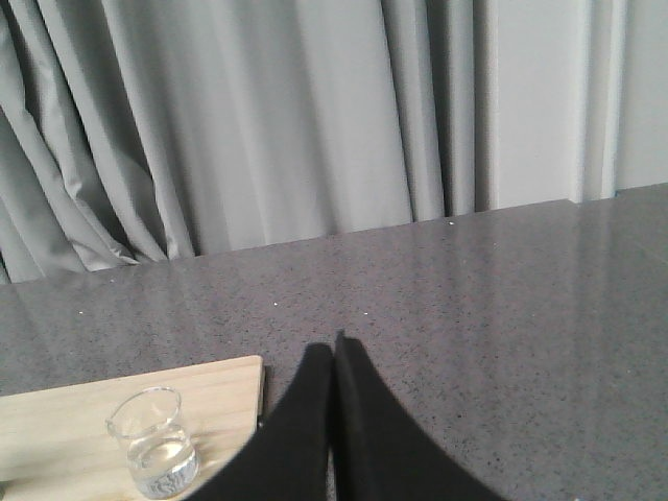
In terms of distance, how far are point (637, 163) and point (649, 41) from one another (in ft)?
0.579

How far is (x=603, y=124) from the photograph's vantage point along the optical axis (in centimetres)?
74.0

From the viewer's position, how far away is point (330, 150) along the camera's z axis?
0.767m

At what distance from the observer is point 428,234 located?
0.746 meters

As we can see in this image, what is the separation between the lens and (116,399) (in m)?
0.463

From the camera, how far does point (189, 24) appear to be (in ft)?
2.263

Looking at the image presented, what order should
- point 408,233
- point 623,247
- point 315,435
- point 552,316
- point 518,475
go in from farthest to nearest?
point 408,233 → point 623,247 → point 552,316 → point 518,475 → point 315,435

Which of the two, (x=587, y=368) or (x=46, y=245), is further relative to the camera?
(x=46, y=245)

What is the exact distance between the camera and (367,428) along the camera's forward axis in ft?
0.256

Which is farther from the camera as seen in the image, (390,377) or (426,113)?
(426,113)

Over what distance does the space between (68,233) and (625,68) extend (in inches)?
33.19

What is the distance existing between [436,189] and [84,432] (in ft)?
1.865

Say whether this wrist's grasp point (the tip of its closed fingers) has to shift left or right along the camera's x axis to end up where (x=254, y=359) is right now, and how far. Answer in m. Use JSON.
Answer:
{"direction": "left", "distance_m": 0.080}

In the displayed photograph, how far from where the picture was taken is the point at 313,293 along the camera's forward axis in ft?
2.071

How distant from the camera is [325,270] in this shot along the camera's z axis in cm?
68.4

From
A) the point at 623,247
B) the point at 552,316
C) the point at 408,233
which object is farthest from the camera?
the point at 408,233

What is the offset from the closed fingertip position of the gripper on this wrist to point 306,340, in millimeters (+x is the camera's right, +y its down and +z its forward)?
(-34, 75, 420)

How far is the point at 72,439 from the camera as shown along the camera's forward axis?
422 mm

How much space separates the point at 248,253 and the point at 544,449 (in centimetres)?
51.1

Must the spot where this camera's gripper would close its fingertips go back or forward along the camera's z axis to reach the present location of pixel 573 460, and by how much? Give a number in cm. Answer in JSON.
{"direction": "forward", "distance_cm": 24.1}

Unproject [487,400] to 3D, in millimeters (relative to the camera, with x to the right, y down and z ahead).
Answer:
(124, 133, 423)

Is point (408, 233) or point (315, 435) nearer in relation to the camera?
point (315, 435)

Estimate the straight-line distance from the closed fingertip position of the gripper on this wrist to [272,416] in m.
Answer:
0.037

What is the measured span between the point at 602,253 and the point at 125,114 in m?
0.653

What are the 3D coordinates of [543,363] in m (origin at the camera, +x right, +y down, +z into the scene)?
(0.182, 0.110, 0.454)

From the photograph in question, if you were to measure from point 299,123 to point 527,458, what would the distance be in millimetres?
532

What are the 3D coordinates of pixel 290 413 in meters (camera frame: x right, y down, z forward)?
(-0.008, 0.028, 0.082)
